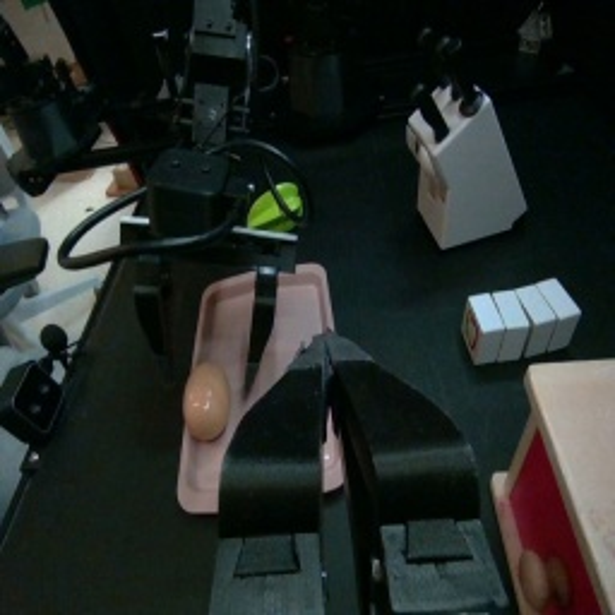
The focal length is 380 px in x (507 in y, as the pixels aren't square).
Q1. Compute the depth of the spot at [190, 589] in camera coordinates.
[a] 21.4 inches
[b] 5.5 inches
[c] 2.8 inches
[d] 10.9 inches
A1. d

Q2. camera to the knife block located at [464, 164] distance pls
[a] 9.2 inches
[b] 15.2 inches
[c] 25.2 inches
[d] 5.5 inches
A2. b

Q3. What's the distance from my viewpoint to the spot at [392, 301]?
[a] 16.3 inches
[b] 4.1 inches
[c] 6.5 inches
[d] 10.3 inches
A3. a

Q4. please estimate depth for the egg located at [210, 399]
[a] 3.2 inches
[b] 1.6 inches
[c] 12.7 inches
[d] 6.4 inches
A4. c

Q5. Can you tell how far the tray located at [205, 474] is from the camera?
[a] 12.6 inches
[b] 8.2 inches
A5. a

Q6. Along the viewing direction, how far away is the spot at [351, 183]?
[a] 22.1 inches
[b] 47.7 inches
[c] 102.7 inches
A6. a

